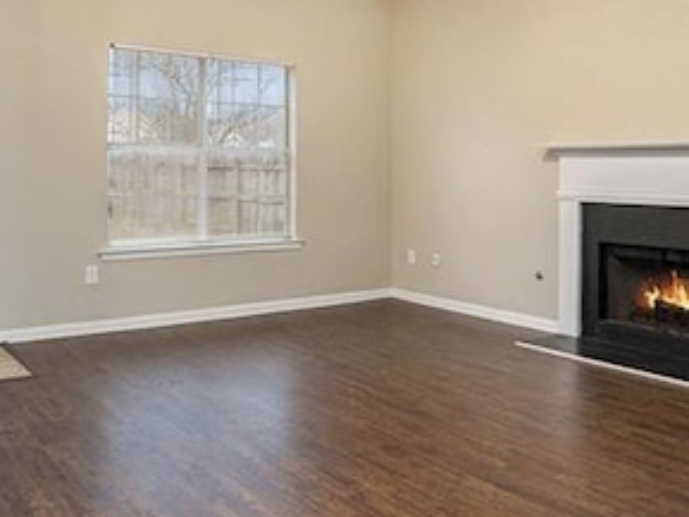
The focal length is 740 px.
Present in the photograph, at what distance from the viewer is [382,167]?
22.4ft

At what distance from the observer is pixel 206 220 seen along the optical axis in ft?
19.4

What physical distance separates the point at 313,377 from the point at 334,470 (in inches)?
51.4

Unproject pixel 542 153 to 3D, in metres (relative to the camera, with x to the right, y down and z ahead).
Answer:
(1.48, -0.80, 5.52)

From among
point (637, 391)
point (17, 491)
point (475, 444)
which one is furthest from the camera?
point (637, 391)

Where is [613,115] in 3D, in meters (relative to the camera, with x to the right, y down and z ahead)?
(1.86, -1.00, 5.06)

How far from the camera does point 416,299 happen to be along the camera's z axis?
6.72 metres

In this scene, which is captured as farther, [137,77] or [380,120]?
[380,120]

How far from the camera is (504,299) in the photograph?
19.4 feet

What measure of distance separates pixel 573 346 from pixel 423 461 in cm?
224

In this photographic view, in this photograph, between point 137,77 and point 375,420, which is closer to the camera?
point 375,420

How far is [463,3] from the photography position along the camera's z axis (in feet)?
19.6

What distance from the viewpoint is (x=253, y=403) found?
12.7ft

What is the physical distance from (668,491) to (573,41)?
3.38 m

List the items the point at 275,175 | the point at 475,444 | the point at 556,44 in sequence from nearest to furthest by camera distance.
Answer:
the point at 475,444 → the point at 556,44 → the point at 275,175

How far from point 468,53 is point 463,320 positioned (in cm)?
217

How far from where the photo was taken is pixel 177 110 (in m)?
5.68

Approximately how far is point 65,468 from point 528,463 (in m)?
1.86

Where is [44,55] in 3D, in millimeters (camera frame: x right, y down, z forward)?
(-2067, -1397, 4955)

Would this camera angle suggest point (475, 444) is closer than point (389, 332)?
Yes

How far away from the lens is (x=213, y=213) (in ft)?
19.5

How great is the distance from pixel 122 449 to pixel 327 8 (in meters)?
4.29

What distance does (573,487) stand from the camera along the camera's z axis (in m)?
2.95
